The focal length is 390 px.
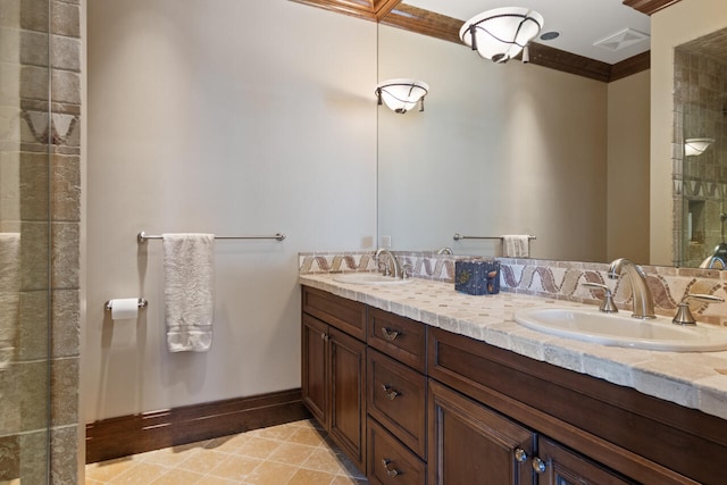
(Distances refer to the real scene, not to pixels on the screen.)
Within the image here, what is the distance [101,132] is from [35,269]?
111cm

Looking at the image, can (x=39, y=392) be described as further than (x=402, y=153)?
No

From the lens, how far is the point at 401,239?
2.41m

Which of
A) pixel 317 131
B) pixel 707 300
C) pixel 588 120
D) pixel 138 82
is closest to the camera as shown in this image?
pixel 707 300

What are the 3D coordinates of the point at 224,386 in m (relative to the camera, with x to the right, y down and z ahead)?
(-0.75, 0.78, 2.12)

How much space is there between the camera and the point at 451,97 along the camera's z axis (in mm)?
2096

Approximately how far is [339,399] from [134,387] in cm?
103

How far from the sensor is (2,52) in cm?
98

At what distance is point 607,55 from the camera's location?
1304mm

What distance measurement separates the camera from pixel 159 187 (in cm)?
198

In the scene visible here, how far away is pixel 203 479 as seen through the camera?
1711 millimetres

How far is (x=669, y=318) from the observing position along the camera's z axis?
3.48 feet

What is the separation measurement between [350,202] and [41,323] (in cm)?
167

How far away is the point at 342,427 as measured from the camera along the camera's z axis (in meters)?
1.75

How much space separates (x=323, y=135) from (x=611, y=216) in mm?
1604

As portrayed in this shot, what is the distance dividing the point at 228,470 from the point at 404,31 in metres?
2.54

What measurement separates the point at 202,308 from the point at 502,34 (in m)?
1.87

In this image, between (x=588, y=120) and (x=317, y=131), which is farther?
(x=317, y=131)

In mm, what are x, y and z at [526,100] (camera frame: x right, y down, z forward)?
(684, -596, 1644)

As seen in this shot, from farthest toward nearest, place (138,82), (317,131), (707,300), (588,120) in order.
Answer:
1. (317,131)
2. (138,82)
3. (588,120)
4. (707,300)

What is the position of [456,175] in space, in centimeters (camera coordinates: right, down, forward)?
(49, -35, 205)

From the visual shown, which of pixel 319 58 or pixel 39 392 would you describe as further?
pixel 319 58

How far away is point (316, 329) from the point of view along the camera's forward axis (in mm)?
2090
